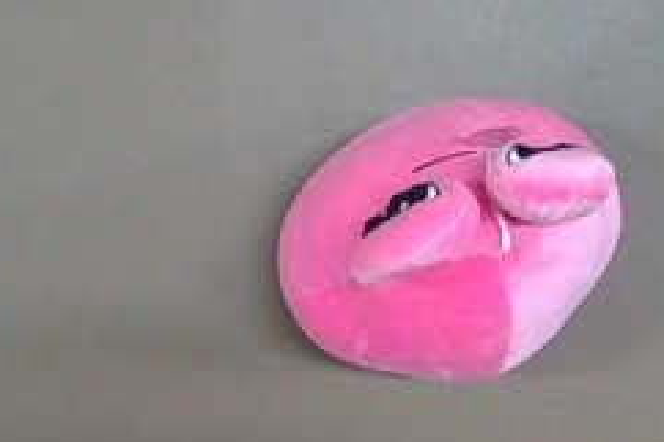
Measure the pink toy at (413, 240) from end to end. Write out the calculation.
Physical span ≈ 18.2 cm
Opposite edges: (281, 240), (615, 240)
Apparent span = 615 − 281 = 334 px
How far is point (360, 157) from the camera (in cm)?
57.3
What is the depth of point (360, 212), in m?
0.546
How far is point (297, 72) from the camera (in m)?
0.634
